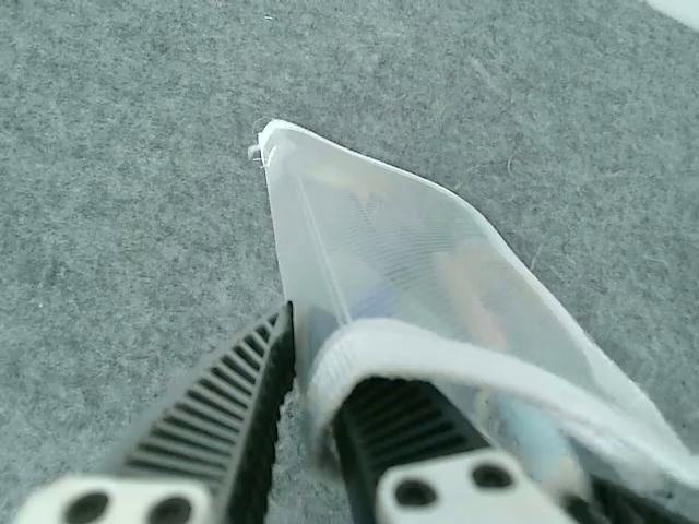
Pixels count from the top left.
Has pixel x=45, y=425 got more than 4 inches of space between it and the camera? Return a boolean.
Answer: True
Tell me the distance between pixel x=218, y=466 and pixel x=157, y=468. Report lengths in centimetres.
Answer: It comes to 1.0 centimetres.
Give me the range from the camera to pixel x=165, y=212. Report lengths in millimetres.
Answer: I'd say 295 millimetres.
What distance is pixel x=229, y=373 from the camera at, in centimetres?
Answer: I'd estimate 10.0 centimetres.
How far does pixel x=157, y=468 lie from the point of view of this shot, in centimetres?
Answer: About 7.9 centimetres from the camera.
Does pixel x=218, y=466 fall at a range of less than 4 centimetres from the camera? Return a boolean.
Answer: False
